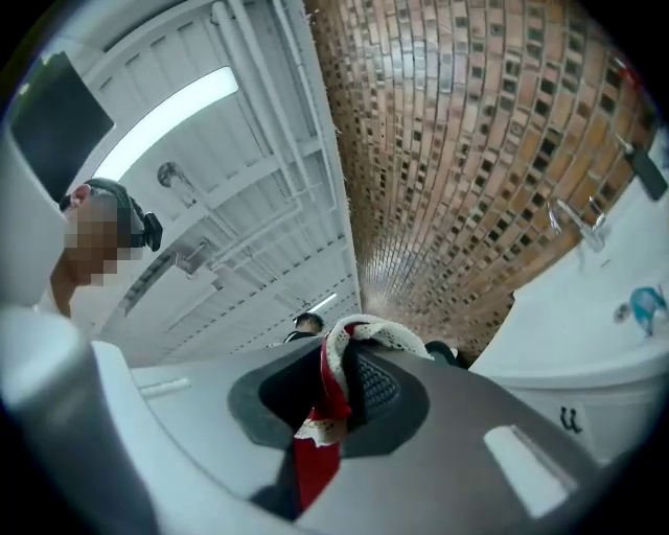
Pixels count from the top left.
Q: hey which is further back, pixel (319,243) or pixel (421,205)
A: Pixel (319,243).
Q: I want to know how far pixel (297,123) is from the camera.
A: Roughly 127 cm.
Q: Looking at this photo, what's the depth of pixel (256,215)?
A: Roughly 175 cm.
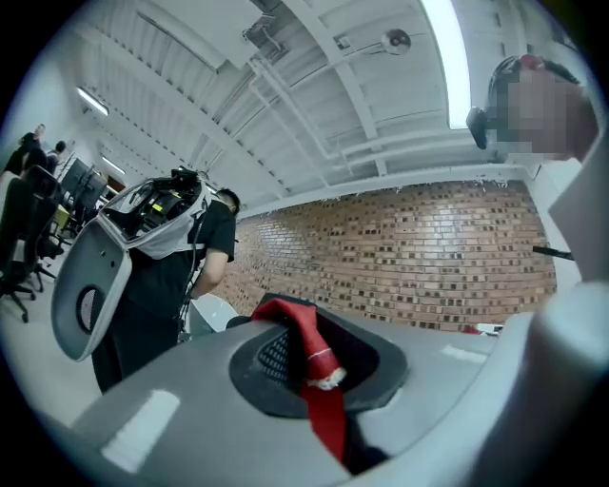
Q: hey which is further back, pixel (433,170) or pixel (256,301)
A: Pixel (256,301).
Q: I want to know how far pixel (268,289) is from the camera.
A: Roughly 180 cm.
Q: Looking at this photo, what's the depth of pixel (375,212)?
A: Roughly 143 cm.
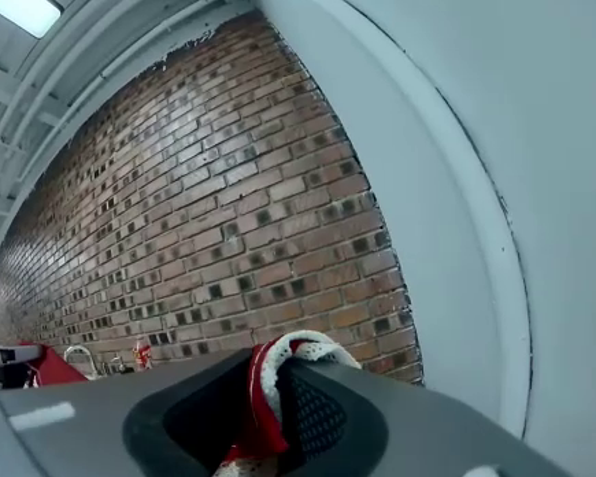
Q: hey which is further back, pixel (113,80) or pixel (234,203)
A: Pixel (113,80).
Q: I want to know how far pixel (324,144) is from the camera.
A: Roughly 65 cm.
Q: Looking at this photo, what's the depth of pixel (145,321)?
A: Roughly 66 cm.
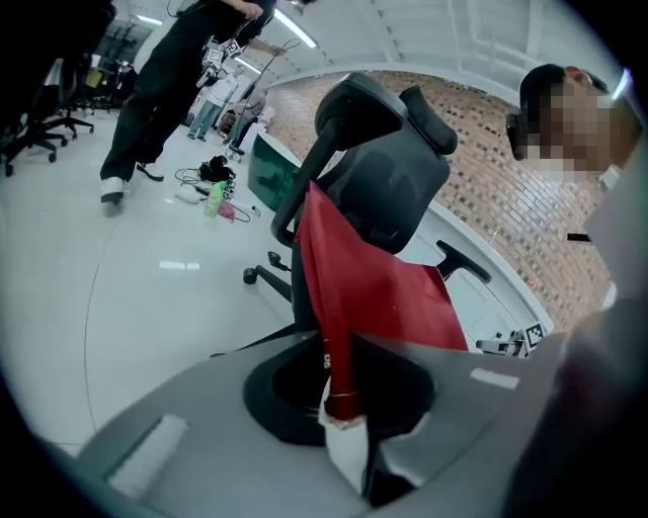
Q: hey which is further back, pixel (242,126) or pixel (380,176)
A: Pixel (242,126).
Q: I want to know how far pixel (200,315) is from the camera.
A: Roughly 40 cm.
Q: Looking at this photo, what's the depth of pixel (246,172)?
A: Roughly 214 cm.
